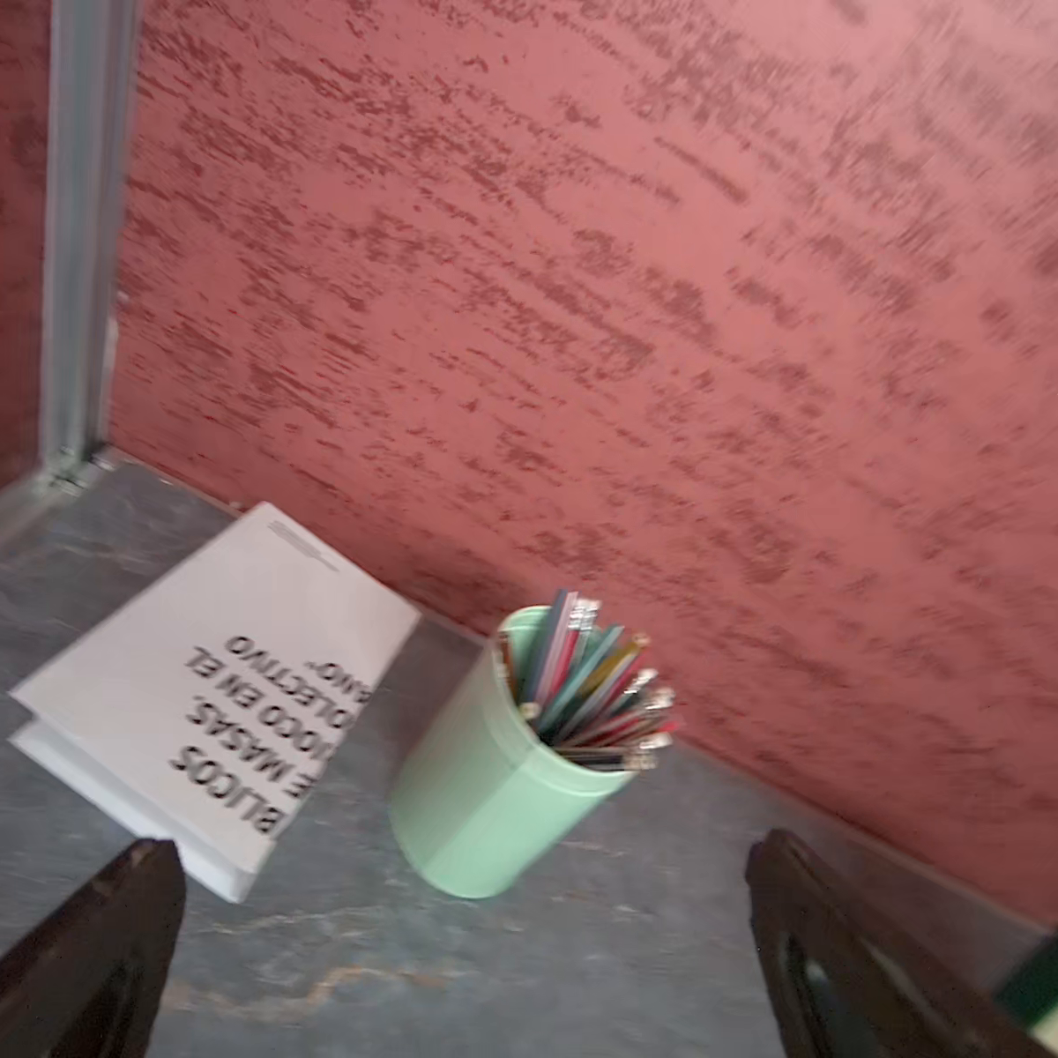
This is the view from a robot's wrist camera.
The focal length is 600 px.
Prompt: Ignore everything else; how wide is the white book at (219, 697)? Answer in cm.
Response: around 15.6cm

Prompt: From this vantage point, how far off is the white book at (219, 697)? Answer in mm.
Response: around 360mm

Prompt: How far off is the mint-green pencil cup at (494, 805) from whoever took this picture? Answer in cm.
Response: around 32.7cm

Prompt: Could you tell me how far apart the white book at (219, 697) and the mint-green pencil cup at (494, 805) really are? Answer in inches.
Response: around 6.9in

